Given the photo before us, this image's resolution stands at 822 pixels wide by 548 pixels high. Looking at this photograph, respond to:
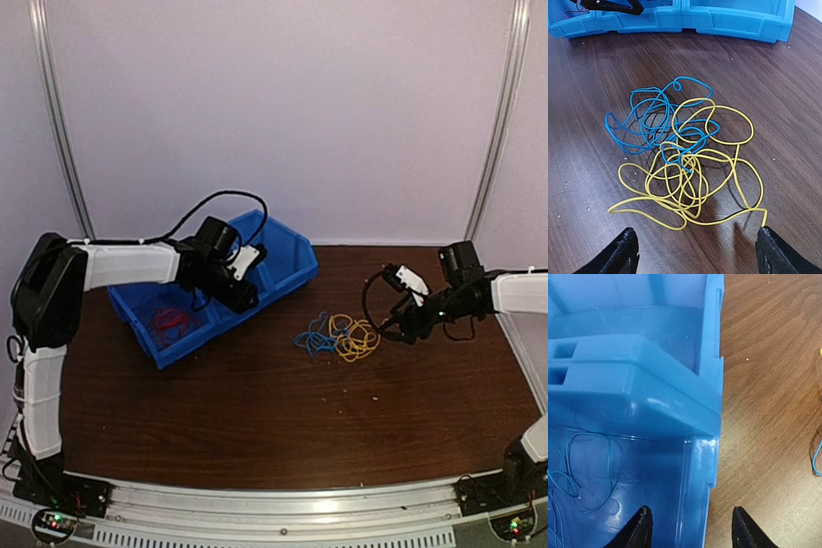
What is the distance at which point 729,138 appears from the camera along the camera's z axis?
20.5cm

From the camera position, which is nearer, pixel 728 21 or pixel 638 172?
pixel 638 172

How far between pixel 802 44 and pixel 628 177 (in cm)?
32.4

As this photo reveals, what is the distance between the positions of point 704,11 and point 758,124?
0.550ft

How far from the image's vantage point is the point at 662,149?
197mm

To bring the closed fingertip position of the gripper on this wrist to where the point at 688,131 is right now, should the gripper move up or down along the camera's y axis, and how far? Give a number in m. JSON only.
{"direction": "up", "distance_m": 0.059}

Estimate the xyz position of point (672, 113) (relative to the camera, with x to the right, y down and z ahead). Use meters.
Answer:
(-0.014, -0.028, 0.227)

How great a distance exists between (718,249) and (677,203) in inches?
2.42

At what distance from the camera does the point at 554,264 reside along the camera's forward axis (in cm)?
16.9

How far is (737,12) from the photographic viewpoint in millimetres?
214

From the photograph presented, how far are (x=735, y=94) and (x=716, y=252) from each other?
17.7cm

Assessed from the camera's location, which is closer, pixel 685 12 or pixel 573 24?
pixel 685 12

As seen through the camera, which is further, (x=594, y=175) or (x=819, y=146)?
(x=594, y=175)

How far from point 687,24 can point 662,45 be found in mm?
53

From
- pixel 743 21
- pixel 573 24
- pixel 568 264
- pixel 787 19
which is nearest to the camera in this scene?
pixel 568 264

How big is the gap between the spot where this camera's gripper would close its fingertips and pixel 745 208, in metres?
0.097

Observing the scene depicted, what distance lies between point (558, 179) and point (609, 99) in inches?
5.10

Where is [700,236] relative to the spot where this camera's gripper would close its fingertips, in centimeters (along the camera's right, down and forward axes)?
(0.8, 4.2, 7.7)

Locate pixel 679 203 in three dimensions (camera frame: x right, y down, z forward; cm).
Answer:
(-0.6, 6.4, 18.0)

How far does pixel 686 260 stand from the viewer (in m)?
0.161

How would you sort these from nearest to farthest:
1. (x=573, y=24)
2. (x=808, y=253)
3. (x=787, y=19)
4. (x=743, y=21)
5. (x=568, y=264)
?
(x=808, y=253)
(x=568, y=264)
(x=787, y=19)
(x=743, y=21)
(x=573, y=24)

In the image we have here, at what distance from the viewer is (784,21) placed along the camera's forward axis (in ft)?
0.647

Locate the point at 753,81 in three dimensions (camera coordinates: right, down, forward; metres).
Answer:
(0.088, -0.071, 0.230)

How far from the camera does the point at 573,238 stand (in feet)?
0.594

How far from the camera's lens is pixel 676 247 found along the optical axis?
0.549ft

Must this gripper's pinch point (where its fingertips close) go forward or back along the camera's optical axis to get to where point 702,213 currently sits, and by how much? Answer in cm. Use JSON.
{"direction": "forward", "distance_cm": 8.5}

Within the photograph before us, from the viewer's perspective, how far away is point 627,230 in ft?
0.287
